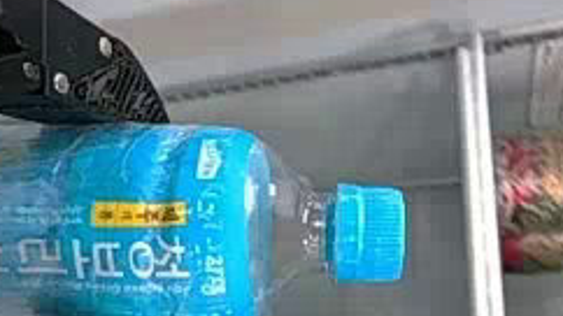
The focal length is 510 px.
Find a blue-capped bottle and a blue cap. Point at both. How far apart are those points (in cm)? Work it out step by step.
Blue-capped bottle: at (145, 226), depth ≈ 13.5 cm
Blue cap: at (371, 210), depth ≈ 16.0 cm
Offset in the image plane ≈ 6.2 cm
Depth offset = 16.0 - 13.5 = 2.5 cm
Total distance = √(offset in the image plane² + depth offset²) = √(6.2² + 2.5²) = 6.7 cm
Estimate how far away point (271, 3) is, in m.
0.30
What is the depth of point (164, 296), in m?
0.14
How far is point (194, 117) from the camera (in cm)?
44.0
